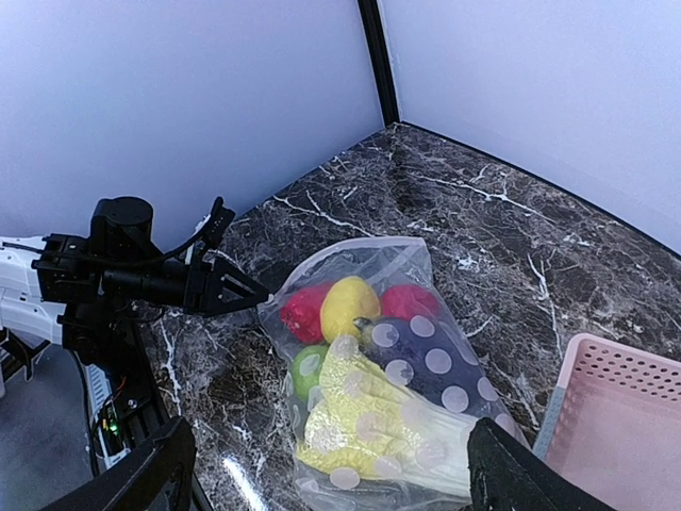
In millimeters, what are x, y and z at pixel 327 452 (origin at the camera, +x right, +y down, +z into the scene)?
(-3, 169, 282)

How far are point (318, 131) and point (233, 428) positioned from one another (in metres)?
0.613

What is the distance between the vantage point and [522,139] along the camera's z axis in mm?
581

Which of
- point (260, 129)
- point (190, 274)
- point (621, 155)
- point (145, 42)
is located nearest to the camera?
point (190, 274)

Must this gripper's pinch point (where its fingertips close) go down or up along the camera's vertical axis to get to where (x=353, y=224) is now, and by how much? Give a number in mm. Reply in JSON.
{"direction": "up", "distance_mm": 105}

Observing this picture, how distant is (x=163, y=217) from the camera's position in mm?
646

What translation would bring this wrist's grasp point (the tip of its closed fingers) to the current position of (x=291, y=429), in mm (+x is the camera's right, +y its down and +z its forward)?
(-47, 150, 298)

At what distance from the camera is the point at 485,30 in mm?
504

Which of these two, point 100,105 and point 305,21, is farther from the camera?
point 305,21

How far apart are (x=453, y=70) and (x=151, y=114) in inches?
22.28

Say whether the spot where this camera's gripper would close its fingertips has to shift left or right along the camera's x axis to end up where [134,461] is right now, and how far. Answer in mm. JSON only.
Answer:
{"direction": "left", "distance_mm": 45}

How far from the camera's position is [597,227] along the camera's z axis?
467mm

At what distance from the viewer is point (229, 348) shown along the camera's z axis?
49.3 cm

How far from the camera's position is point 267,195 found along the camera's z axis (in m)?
0.770

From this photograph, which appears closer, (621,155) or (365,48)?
(621,155)

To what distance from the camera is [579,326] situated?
0.379 meters

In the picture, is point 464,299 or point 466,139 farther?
point 466,139

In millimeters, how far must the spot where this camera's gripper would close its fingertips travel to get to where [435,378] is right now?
244

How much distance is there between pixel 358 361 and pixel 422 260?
0.696 ft

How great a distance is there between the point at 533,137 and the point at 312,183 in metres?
0.434

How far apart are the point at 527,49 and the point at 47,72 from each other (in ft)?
2.515

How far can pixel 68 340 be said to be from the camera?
39.0 centimetres

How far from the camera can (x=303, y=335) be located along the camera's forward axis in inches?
17.31

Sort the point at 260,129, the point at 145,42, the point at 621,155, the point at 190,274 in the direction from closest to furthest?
the point at 190,274 → the point at 621,155 → the point at 145,42 → the point at 260,129

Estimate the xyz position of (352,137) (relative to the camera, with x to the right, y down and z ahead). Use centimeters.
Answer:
(5.2, -28.0, 83.3)

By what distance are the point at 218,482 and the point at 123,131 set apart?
0.555m

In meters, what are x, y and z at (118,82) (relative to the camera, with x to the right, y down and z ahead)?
(-0.350, -0.286, 0.485)
